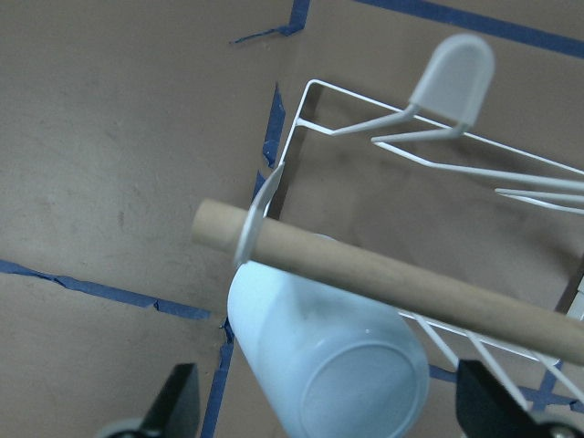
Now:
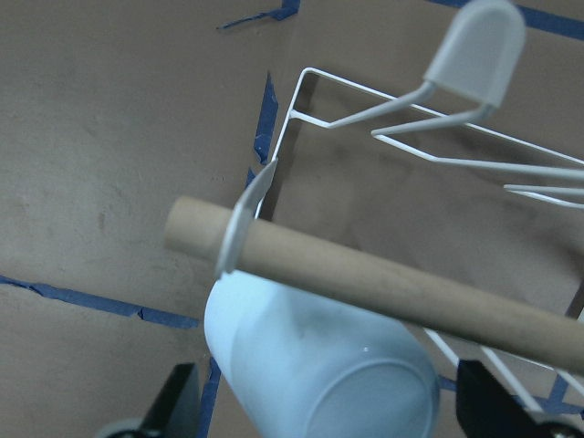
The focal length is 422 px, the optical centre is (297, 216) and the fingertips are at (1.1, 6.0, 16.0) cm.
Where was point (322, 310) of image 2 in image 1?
[324, 297]
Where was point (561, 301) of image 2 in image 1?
[551, 297]
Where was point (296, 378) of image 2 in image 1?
[299, 353]
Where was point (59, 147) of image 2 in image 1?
[83, 150]
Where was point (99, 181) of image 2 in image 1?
[119, 181]
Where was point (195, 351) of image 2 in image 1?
[206, 340]
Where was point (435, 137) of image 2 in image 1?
[431, 144]
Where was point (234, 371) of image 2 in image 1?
[249, 346]
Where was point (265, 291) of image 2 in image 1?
[275, 279]
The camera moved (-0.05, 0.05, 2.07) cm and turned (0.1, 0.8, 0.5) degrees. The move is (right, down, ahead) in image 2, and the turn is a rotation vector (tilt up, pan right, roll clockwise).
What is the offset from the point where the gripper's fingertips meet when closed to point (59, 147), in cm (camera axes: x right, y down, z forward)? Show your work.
Match in image 1: (83, 150)
Lens distortion: small
Without the rotation = (83, 150) rotated by (-0.1, -0.8, -0.5) degrees = (75, 152)
Parallax in x = 75 - 59 = 16 px
Pixels from centre = 75 - 297 = -222 px
Depth = (focal length * move right - pixels from centre * move ahead) / parallax = (422 * (-0.05) - (-222) * 2.07) / 16 = (-21.1 - (-459.54)) / 16 = 438.44 / 16 = 27.4 cm
Right of the camera = (x - centre x) * depth / focal length = (59 - 297) * 27.4 / 422 = -15.5 cm
Down from the camera = (y - centre y) * depth / focal length = (147 - 216) * 27.4 / 422 = -4.5 cm
From the fingertips = (right, down, depth) - fingertips = (-15.5, -4.5, 27.4) - (1.1, 6.0, 16.0) = (-16.6, -10.5, 11.4) cm
Is that point where the fingertips would close? no
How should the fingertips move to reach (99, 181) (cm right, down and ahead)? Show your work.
Match in image 1: (119, 181)
Lens distortion: small
Without the rotation = (119, 181) rotated by (-0.1, -0.8, -0.5) degrees = (112, 183)
Parallax in x = 112 - 99 = 13 px
Pixels from centre = 112 - 297 = -185 px
Depth = (focal length * move right - pixels from centre * move ahead) / parallax = (422 * (-0.05) - (-185) * 2.07) / 13 = (-21.1 - (-382.95)) / 13 = 361.85 / 13 = 27.8 cm
Right of the camera = (x - centre x) * depth / focal length = (99 - 297) * 27.8 / 422 = -13.0 cm
Down from the camera = (y - centre y) * depth / focal length = (181 - 216) * 27.8 / 422 = -2.3 cm
From the fingertips = (right, down, depth) - fingertips = (-13.0, -2.3, 27.8) - (1.1, 6.0, 16.0) = (-14.1, -8.3, 11.8) cm
Is that point where the fingertips would close? no
